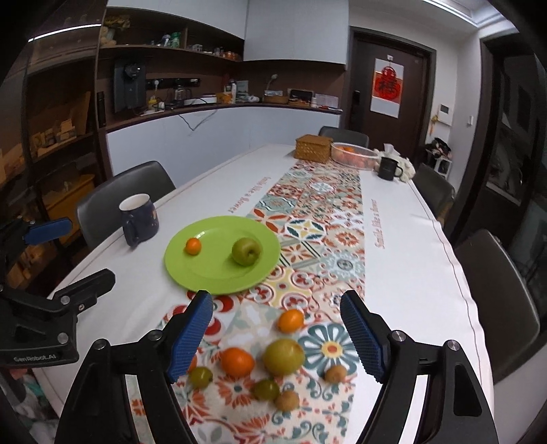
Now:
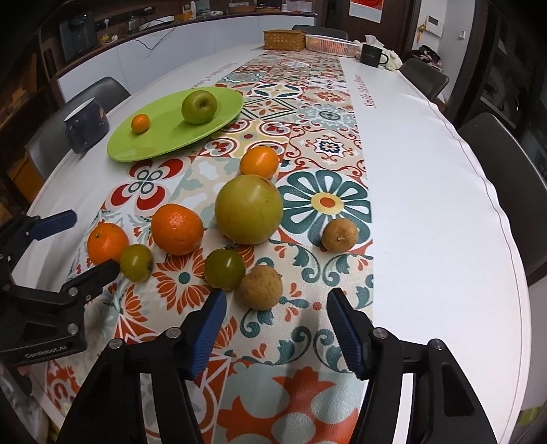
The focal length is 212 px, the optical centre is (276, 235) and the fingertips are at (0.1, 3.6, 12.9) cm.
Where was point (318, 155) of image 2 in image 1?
[331, 309]
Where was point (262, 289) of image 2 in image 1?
[289, 404]
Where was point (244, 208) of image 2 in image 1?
[284, 360]
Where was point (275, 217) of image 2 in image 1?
[300, 363]
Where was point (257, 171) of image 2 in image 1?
[290, 328]
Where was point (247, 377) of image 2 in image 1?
out of view
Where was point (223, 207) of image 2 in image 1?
[270, 356]
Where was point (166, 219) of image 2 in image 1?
[234, 358]
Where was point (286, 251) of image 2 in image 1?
[302, 380]
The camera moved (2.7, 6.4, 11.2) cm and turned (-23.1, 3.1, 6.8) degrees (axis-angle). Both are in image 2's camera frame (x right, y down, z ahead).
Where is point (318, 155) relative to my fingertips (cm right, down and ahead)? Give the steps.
Same point in image 1: (331, 309)
Lens distortion: too large to triangulate
Depth by eye ≈ 22.1 cm
Right of the camera ≈ 4.7 cm
Down from the camera ≈ -9.0 cm
From the fingertips = (right, down, depth) − fingertips = (4.7, -9.0, 22.1) − (0.1, 3.6, 12.9) = (4.6, -12.6, 9.2) cm
Between the fingers? no
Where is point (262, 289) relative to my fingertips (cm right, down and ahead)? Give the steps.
Same point in image 1: (289, 404)
Lens distortion: too large to triangulate
Depth by eye ≈ 12.0 cm
Right of the camera = (x − centre x) × depth ÷ focal length = (262 − 276) × 12.0 ÷ 212 = -0.8 cm
Down from the camera = (y − centre y) × depth ÷ focal length = (289 − 235) × 12.0 ÷ 212 = 3.1 cm
From the fingertips = (right, down, depth) − fingertips = (-0.8, 3.1, 12.0) − (0.1, 3.6, 12.9) = (-0.9, -0.5, -0.9) cm
Between the fingers? yes
